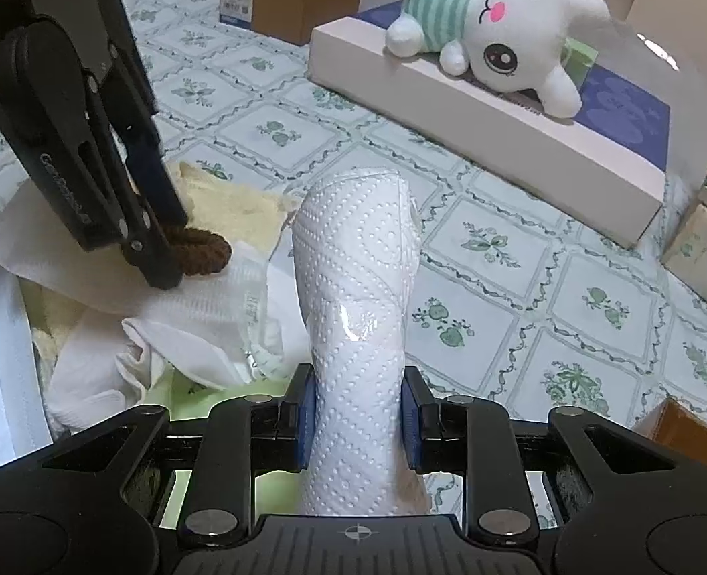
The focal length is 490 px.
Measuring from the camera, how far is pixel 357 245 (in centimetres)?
13.9

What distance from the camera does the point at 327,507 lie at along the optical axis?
0.349 feet

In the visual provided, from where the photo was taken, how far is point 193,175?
14.04 inches

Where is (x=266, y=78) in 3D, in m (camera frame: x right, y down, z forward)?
(-0.089, -0.210, 0.472)

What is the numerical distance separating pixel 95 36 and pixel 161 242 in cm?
9.6

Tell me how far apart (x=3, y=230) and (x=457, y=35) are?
0.378 metres

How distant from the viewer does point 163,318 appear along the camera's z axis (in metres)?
0.222

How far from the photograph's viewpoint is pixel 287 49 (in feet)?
1.704

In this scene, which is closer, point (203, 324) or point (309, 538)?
point (309, 538)

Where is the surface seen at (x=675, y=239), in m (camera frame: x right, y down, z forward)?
(0.286, -0.039, 0.380)

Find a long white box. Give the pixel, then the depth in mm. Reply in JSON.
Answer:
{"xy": [485, 129], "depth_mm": 407}

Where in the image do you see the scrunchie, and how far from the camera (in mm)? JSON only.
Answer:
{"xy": [204, 246], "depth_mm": 251}

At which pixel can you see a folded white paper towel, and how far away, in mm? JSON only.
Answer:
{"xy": [358, 277], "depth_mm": 135}

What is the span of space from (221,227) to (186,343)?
13.2 cm

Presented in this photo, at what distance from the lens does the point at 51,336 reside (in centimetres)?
21.9

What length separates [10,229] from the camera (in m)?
0.203

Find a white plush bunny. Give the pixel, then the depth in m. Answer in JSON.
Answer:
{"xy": [499, 22], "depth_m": 0.362}

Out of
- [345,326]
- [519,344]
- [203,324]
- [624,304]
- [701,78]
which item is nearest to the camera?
[345,326]

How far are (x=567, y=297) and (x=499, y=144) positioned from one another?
148mm

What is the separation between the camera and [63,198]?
5.93 inches

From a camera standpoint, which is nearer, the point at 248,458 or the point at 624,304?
the point at 248,458
